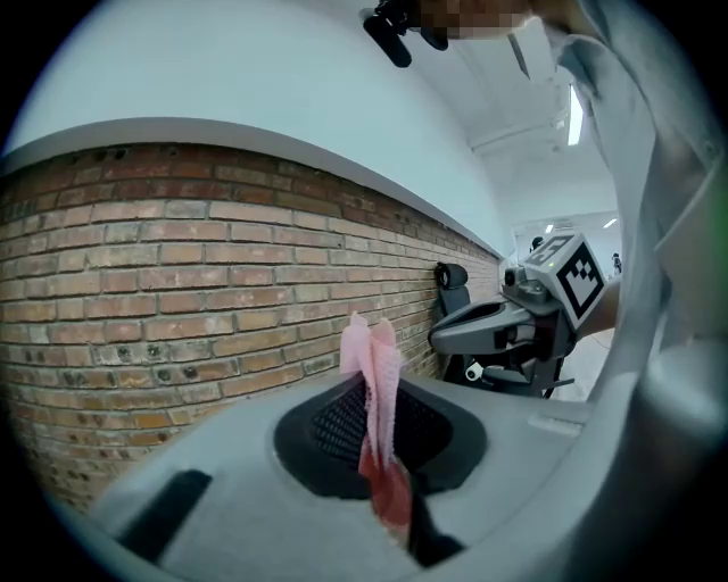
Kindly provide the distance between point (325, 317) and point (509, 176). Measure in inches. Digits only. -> 94
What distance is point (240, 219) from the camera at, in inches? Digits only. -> 13
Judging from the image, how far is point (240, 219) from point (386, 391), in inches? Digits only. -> 17
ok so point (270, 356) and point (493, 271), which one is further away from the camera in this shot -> point (493, 271)
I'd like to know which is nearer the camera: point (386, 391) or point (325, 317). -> point (386, 391)
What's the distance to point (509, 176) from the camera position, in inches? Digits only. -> 56
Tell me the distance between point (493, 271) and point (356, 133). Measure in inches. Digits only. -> 83
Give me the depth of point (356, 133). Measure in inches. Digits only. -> 14
